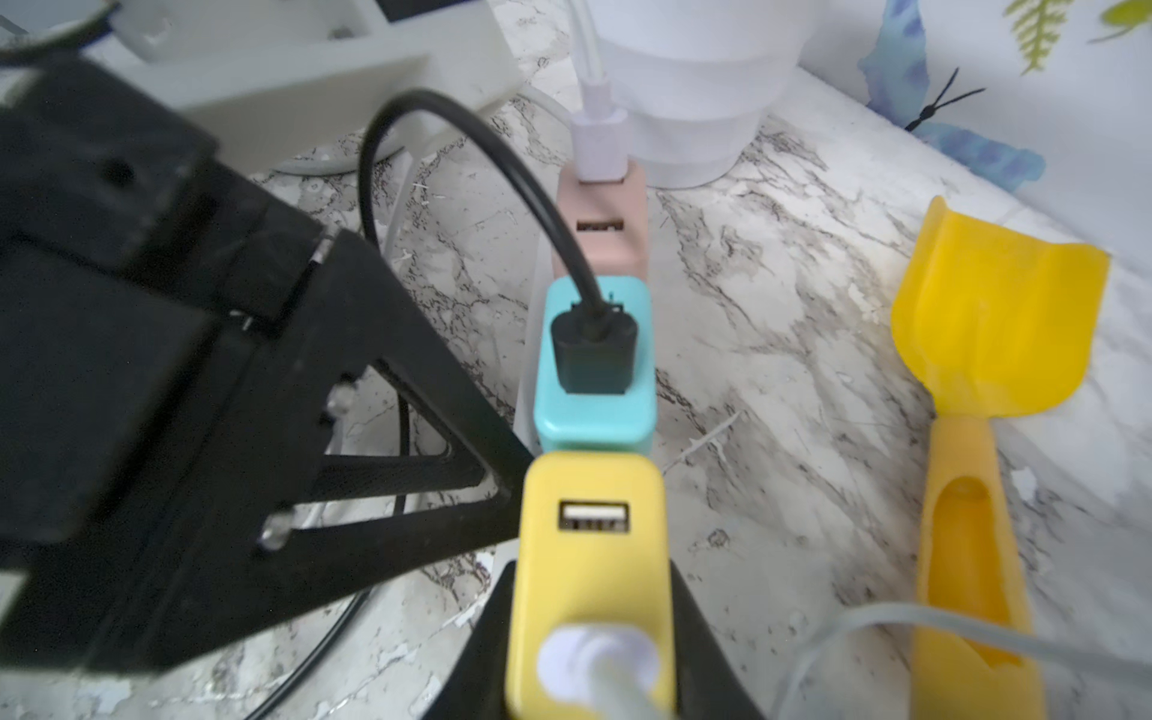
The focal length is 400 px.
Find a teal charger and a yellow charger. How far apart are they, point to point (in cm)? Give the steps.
Teal charger: at (578, 421), depth ≈ 7.9 cm
Yellow charger: at (594, 576), depth ≈ 6.5 cm
Difference across the image ≈ 2.1 cm
Depth difference = 7.9 - 6.5 = 1.4 cm
Total distance = sqrt(difference across the image^2 + depth difference^2) = sqrt(2.1^2 + 1.4^2) = 2.5 cm
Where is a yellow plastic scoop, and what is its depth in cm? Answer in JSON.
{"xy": [998, 298], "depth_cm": 17.3}
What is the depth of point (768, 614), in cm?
12.7
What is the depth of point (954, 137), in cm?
26.7
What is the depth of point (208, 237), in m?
0.061
